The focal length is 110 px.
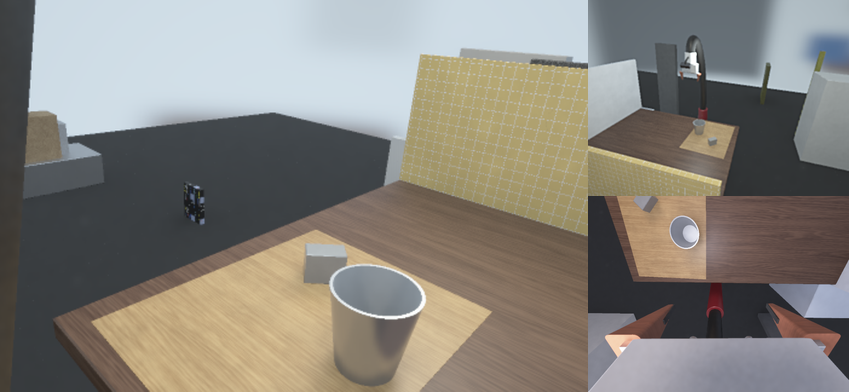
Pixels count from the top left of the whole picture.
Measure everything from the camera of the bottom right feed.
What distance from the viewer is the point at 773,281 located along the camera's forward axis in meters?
0.519

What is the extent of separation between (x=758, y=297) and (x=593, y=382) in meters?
2.095

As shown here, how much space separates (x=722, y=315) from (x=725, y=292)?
0.984 meters

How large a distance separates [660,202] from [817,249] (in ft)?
2.033

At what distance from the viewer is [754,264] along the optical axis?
0.483 metres

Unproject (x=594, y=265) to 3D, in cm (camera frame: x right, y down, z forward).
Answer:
(-152.8, -34.9, 137.9)

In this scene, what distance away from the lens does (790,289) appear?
3.469 ft

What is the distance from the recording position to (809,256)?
0.469 metres

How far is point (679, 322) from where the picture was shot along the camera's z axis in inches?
70.51

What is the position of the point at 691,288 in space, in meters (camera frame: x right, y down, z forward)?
(-0.364, -0.069, 1.525)

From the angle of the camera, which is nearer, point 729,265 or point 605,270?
point 729,265

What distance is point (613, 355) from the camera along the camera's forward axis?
1.382 metres

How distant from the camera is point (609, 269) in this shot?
55.20 inches

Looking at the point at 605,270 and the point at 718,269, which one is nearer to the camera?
the point at 718,269

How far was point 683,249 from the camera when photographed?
454 millimetres

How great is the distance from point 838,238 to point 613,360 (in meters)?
2.247

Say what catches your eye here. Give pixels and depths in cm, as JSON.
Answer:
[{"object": "cup", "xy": [684, 232], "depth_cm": 42.2}, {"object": "block", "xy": [646, 202], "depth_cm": 35.0}]
